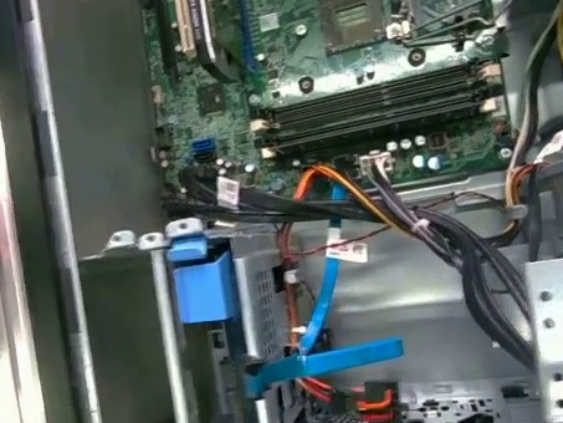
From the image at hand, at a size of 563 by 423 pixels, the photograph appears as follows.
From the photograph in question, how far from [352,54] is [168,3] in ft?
0.477

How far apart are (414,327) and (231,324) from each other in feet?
0.567

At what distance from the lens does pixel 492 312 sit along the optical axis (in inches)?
8.92

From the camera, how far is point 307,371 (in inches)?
7.15

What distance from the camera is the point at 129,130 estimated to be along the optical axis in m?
0.333

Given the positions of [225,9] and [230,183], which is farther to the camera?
[225,9]

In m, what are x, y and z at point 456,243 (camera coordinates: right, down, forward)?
(0.094, 0.017, 0.272)

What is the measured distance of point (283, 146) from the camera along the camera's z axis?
332 mm

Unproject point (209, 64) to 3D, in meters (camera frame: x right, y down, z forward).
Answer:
(-0.044, -0.090, 0.306)

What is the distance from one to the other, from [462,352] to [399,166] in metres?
0.136

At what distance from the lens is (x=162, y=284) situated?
230mm

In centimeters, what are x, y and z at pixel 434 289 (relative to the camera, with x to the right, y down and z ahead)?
(10.6, 5.4, 34.8)

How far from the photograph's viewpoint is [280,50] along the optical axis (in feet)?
1.187

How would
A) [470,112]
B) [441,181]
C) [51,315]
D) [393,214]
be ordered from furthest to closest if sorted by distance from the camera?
1. [441,181]
2. [470,112]
3. [393,214]
4. [51,315]

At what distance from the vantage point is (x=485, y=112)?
1.070ft

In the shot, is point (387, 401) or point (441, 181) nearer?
point (387, 401)

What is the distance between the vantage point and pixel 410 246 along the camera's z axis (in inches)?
13.91

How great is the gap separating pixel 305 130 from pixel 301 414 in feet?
0.618

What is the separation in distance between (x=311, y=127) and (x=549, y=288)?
20.2 cm

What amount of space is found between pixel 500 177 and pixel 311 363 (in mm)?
210

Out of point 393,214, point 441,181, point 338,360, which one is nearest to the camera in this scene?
point 338,360

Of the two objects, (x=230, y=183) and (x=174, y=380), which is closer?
(x=174, y=380)

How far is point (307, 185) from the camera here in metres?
0.320
